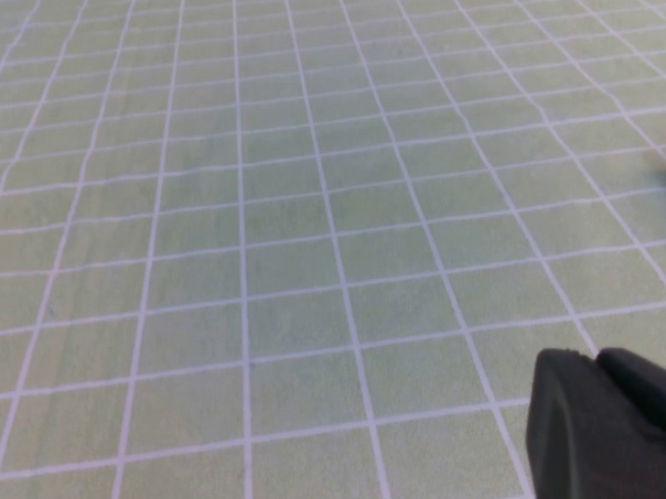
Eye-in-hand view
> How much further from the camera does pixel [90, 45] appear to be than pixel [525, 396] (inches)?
It's 12.8 inches deeper.
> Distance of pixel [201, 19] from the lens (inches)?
Close to 24.6 inches.
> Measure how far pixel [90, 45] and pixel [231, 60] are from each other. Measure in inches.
That's roughly 5.6 inches.
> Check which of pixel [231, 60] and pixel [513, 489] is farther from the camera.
Pixel [231, 60] is further.
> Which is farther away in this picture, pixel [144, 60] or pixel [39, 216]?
Pixel [144, 60] is further.
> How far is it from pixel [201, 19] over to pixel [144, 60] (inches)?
Estimated: 3.5 inches.
